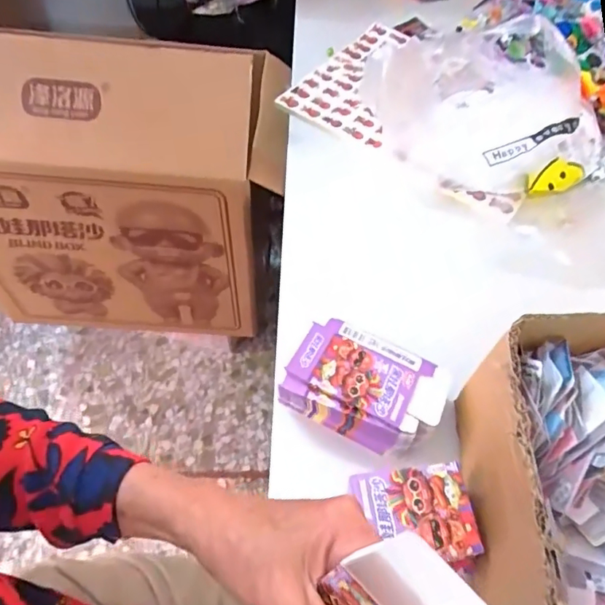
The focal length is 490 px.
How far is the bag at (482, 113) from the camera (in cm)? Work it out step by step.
Opposite edges: (385, 145), (579, 66)
Physical span ≈ 30.8 cm
Span in pixels = √((579 − 385)² + (145 − 66)²) = 209 px
Depth = focal length × physical span ÷ span in pixels = 490 × 30.8 ÷ 209 = 72.2 cm
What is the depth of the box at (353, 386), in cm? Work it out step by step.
Opposite edges: (294, 353), (437, 424)
Physical span ≈ 15.5 cm
Span in pixels = √((437 − 294)² + (424 − 353)²) = 160 px
Depth = focal length × physical span ÷ span in pixels = 490 × 15.5 ÷ 160 = 47.5 cm
